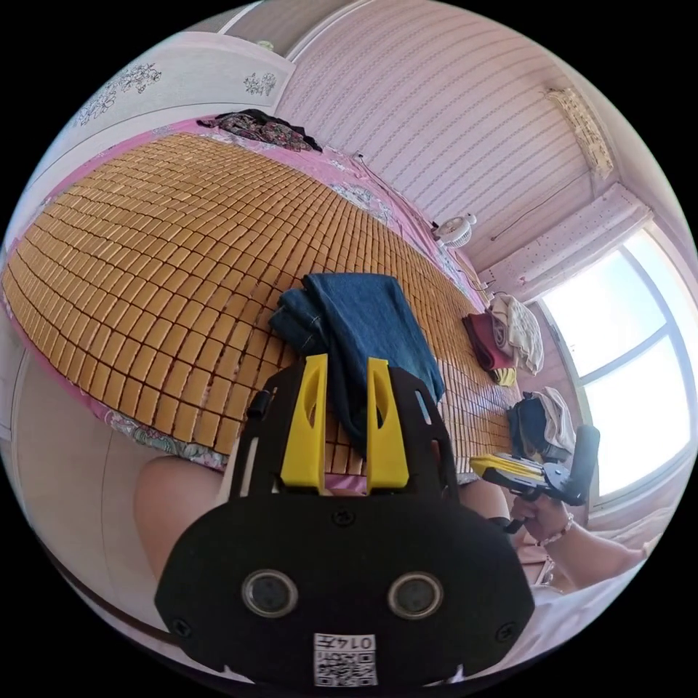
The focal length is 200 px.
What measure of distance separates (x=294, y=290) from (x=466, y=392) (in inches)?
24.13

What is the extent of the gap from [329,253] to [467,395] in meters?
0.611

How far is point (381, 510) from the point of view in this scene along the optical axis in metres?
0.047

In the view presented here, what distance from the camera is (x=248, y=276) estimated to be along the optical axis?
32.4 cm

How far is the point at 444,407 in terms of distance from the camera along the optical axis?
50.8 centimetres

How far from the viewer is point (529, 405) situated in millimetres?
701

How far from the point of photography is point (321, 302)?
0.310 metres

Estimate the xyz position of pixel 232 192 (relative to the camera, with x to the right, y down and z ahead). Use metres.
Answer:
(-0.315, -0.431, 0.383)

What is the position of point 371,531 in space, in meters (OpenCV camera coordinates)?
(0.006, 0.047, 0.042)

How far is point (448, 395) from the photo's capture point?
54.0 cm

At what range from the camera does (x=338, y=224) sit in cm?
59.8

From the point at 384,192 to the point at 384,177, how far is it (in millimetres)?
652

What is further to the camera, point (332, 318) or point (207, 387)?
point (332, 318)

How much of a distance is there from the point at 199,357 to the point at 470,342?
0.956 metres

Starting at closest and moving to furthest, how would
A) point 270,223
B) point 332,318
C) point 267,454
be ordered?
point 267,454
point 332,318
point 270,223

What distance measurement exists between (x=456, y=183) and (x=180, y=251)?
235.8cm

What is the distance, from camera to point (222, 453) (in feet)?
0.674

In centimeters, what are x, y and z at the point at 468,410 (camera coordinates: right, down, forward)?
(38.0, 17.9, 58.4)

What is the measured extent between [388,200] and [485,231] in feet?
4.844

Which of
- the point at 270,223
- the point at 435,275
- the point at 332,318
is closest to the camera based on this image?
the point at 332,318

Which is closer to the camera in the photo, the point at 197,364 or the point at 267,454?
the point at 267,454

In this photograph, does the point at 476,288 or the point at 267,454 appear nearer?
the point at 267,454

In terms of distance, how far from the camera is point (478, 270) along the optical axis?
2.190 metres
